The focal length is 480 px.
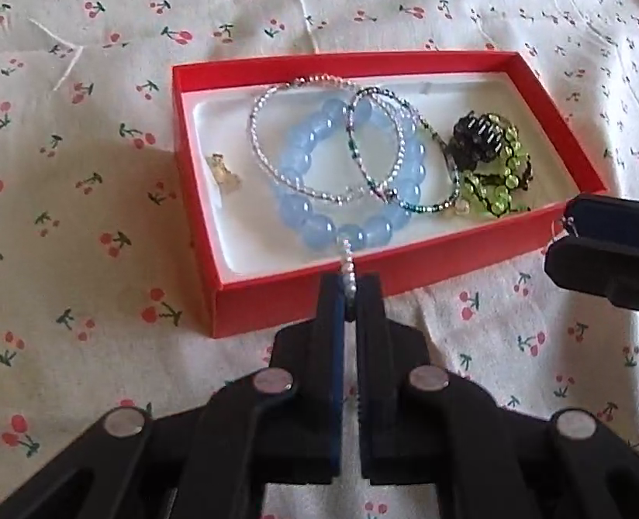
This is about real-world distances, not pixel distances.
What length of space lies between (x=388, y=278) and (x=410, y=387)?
0.101 m

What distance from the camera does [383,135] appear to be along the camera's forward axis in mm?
195

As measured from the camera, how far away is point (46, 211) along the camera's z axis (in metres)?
0.177

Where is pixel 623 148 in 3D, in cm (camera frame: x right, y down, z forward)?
(22.2, -7.2, 29.0)

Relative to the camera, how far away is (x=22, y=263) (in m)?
0.167

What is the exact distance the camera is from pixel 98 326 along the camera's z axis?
6.48 inches

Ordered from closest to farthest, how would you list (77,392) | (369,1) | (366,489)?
(77,392)
(366,489)
(369,1)

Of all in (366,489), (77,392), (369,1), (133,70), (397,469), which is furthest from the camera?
(369,1)

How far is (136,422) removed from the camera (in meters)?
0.072

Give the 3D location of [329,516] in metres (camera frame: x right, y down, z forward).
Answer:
(0.003, 0.100, 0.165)

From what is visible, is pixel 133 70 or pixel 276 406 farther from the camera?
pixel 133 70

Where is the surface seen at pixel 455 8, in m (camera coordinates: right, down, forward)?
(0.097, -0.176, 0.294)

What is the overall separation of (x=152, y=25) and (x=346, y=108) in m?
0.132

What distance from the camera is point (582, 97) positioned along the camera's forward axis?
28.6 centimetres

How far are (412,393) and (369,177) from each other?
105 mm

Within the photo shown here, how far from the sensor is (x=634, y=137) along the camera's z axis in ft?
0.998

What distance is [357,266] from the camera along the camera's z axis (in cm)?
15.5

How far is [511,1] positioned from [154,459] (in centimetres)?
39.5

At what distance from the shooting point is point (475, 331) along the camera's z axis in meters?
0.214

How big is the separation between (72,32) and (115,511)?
0.822 feet

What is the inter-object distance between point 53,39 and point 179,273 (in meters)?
0.154

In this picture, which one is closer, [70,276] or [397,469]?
[397,469]

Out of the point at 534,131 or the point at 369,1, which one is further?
the point at 369,1
